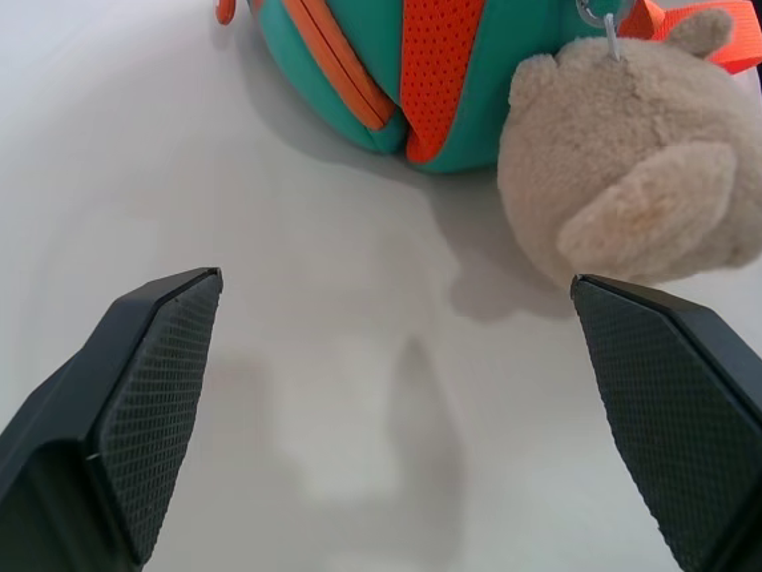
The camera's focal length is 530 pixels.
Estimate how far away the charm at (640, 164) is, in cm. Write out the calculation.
Physical span ≈ 6.1 cm
Edges: (616, 60), (668, 281)
Span in pixels = √((668 − 616)² + (281 − 60)²) = 227 px
Depth = focal length × physical span ÷ span in pixels = 530 × 6.1 ÷ 227 = 14.2 cm
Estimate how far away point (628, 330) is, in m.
0.084
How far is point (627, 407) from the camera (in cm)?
8.4
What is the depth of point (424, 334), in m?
0.184
